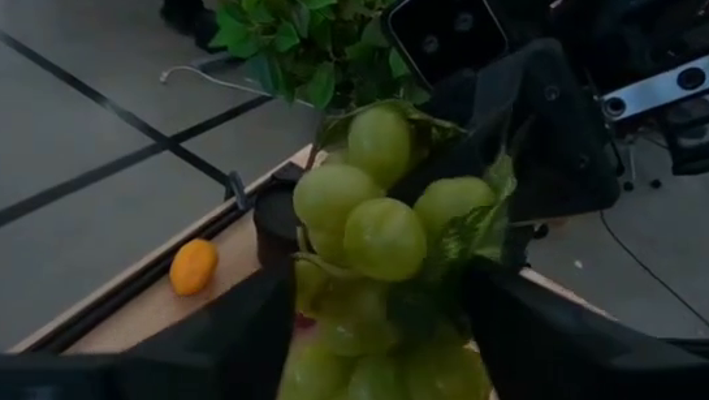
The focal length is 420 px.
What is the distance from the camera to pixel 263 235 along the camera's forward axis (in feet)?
1.832

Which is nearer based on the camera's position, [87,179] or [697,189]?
[87,179]

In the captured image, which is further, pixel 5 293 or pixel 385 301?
pixel 5 293

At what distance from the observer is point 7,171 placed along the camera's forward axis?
5.412 ft

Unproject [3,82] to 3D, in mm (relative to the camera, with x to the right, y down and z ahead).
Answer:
(-1746, -582, 2045)

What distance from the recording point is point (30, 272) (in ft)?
4.462

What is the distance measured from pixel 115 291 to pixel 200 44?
2.699 m

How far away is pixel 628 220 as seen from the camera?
9.392 ft

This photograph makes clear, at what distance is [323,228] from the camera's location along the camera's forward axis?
0.346 feet

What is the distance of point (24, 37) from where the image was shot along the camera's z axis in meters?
2.394

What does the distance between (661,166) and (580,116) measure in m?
4.488

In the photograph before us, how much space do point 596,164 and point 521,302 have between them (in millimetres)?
85

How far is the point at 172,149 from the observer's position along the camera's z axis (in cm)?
206.7

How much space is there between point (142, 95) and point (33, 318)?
1453mm

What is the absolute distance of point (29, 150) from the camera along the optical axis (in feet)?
5.809

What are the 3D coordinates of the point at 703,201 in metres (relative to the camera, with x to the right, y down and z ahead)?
(2.858, 0.011, 3.467)

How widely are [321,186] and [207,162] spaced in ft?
6.919

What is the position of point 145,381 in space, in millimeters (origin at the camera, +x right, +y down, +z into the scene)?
(-20, 17, 38)

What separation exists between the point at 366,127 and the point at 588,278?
252.1cm

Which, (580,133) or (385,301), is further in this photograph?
(580,133)

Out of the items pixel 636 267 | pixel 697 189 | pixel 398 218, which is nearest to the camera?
pixel 398 218

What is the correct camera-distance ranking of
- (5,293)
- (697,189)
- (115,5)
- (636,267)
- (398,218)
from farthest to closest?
(697,189), (115,5), (636,267), (5,293), (398,218)

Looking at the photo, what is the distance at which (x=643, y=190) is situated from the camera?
3.276 m
